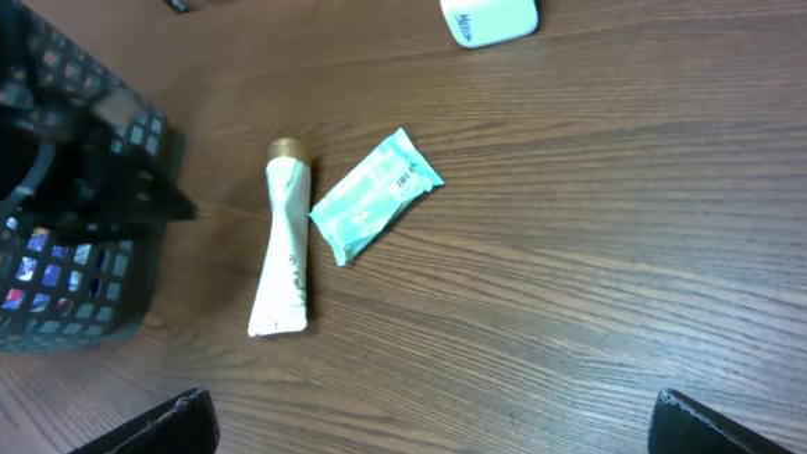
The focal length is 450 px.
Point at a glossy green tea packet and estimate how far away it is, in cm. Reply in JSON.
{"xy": [393, 176], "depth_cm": 44.2}
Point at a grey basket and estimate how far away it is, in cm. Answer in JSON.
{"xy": [70, 293], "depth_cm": 52.4}
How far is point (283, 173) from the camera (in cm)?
47.9
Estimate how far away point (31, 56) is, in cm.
31.2
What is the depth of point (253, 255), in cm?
53.0
